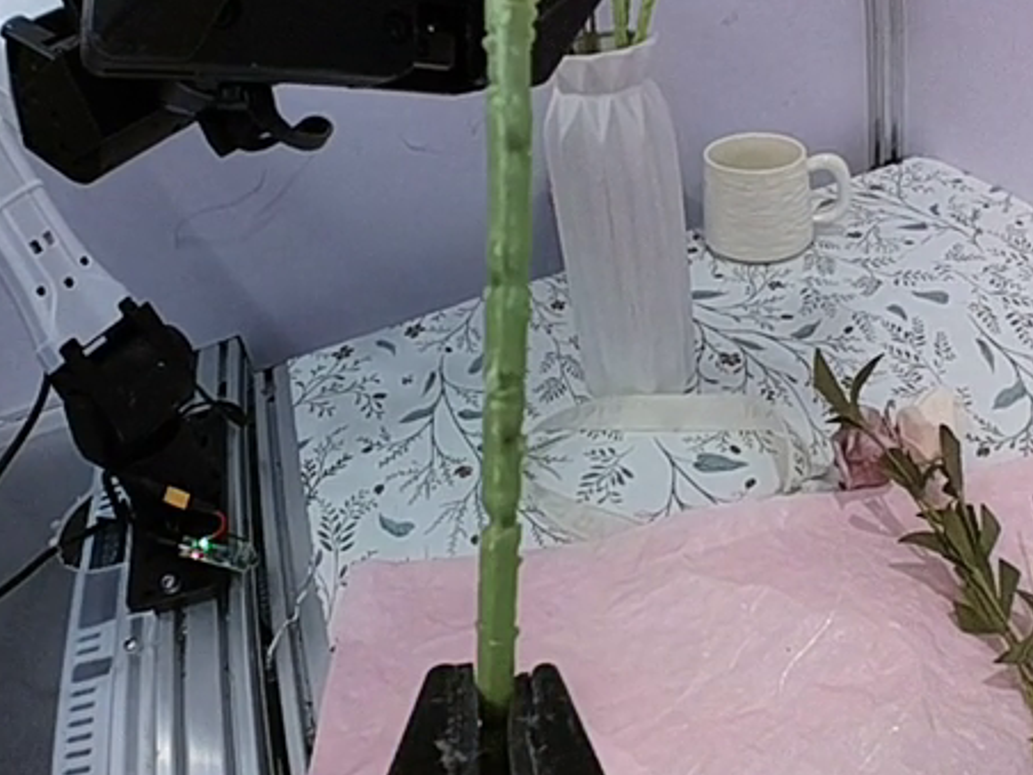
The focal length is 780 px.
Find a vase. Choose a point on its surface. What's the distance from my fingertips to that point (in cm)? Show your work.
Where the fingertips would meet: at (496, 695), depth ≈ 9.3 cm
Vase: at (611, 152), depth ≈ 42.4 cm
Ahead = object depth - fingertip depth = 42.4 - 9.3 = 33.1 cm
Right of the fingertips ≈ 6.8 cm
Down from the fingertips ≈ -13.3 cm
Straight-line distance = √(ahead² + right² + down²) = √(33.1² + 6.8² + (-13.3)²) = 36.3 cm
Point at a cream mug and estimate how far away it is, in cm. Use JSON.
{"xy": [764, 216], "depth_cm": 61.8}
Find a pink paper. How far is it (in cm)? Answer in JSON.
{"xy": [773, 677], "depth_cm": 31.7}
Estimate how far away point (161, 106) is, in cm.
25.7
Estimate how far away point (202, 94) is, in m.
0.223
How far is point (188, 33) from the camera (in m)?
0.122
